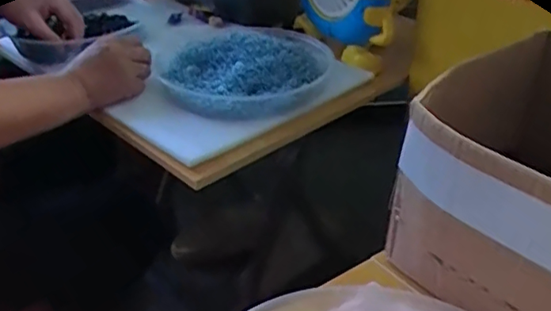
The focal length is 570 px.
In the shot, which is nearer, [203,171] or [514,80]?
[514,80]

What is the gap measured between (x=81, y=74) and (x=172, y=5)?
1.060 feet

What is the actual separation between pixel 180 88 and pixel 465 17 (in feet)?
1.204

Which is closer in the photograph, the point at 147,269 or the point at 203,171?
the point at 203,171

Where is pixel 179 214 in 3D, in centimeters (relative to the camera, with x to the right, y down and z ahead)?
(-20.3, 12.5, 119.9)

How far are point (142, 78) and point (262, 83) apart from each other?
15.9 cm

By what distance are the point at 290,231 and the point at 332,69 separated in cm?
40.1

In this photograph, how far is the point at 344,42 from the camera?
809 mm

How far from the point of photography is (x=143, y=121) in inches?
26.76

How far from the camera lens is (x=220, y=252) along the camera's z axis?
1.183 meters

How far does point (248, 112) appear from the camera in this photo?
665 mm

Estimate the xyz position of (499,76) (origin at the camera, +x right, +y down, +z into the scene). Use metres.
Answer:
(0.192, -0.068, 0.486)

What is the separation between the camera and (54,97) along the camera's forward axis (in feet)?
2.065

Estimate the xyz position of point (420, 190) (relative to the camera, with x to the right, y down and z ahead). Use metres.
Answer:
(0.101, 0.024, 0.394)

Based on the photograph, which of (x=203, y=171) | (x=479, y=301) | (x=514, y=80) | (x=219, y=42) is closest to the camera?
(x=479, y=301)

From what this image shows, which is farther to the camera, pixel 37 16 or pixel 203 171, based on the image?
pixel 37 16

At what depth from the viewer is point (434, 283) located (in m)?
0.427

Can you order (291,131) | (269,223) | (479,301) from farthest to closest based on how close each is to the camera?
(269,223), (291,131), (479,301)

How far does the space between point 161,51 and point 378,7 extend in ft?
0.968

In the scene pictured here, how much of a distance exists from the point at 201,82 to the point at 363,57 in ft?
0.771

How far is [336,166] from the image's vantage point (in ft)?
3.312

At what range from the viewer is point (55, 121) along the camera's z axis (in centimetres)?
65.0

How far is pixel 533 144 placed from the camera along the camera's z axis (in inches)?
20.15
